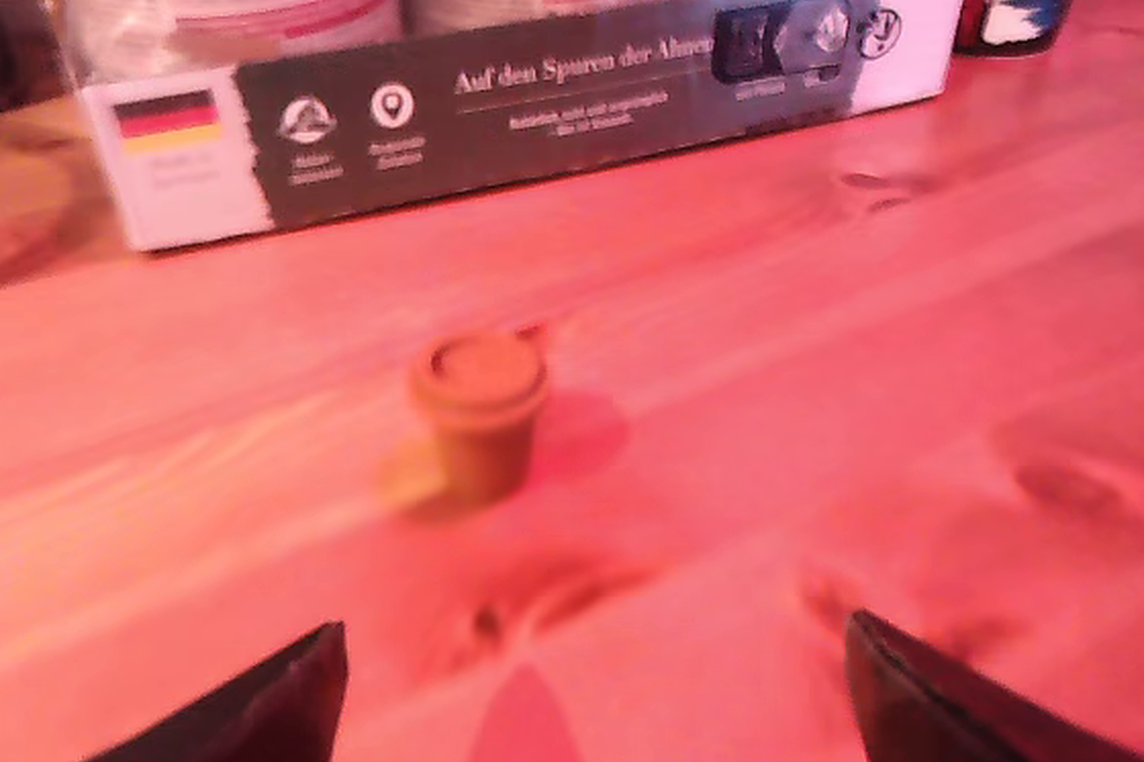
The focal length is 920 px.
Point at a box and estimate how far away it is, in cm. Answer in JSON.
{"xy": [291, 141], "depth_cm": 27.7}
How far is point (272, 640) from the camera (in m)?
0.18
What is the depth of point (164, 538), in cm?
19.8
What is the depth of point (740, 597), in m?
0.18
